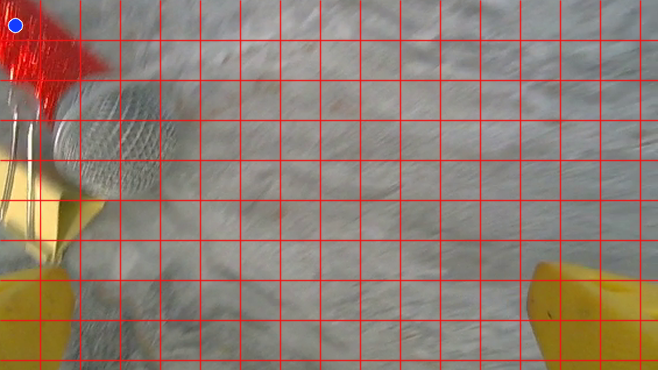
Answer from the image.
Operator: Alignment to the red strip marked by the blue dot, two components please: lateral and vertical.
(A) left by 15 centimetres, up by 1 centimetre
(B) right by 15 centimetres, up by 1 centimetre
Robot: A
